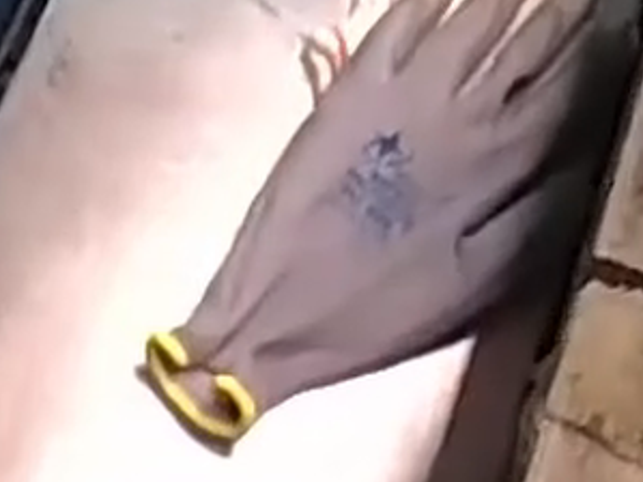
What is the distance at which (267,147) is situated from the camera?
648 mm

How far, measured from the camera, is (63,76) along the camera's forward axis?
2.168 ft

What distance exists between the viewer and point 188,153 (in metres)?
0.65

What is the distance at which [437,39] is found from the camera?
630 mm

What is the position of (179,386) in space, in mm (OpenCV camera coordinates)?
(-50, 51, 592)

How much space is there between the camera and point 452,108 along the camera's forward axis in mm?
619

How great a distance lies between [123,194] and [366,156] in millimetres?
97

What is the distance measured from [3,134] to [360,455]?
0.19 meters

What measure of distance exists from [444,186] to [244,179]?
8.1 cm

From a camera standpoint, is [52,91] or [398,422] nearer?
[398,422]

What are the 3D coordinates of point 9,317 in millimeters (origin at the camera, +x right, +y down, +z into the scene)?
(-114, 28, 619)

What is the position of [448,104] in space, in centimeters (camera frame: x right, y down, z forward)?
(4.8, -5.1, 62.0)

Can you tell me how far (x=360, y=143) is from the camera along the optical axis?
61.9 cm

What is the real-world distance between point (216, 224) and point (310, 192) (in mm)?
45

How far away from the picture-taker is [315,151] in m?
0.62

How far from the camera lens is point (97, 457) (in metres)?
0.60

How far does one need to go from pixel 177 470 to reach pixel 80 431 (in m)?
0.04

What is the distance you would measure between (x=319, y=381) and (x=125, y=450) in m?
0.07

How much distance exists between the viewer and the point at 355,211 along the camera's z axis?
613 mm
